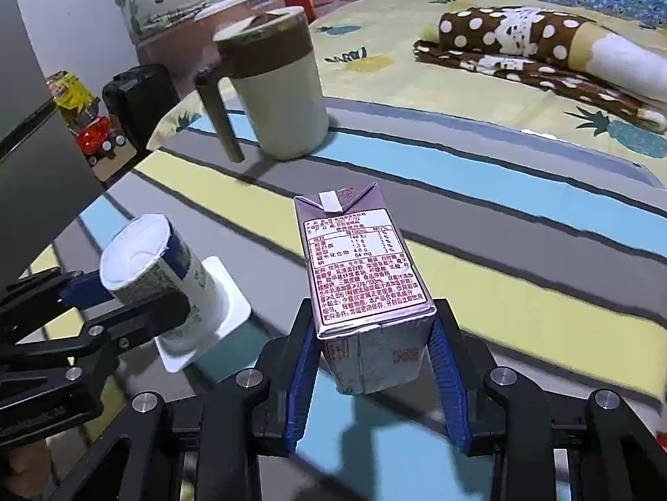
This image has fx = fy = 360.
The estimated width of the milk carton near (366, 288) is 3.6 cm.
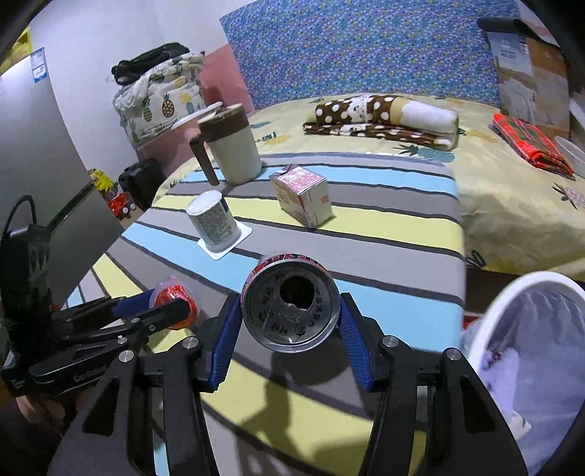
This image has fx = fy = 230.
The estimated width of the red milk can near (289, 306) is 5.0 cm.
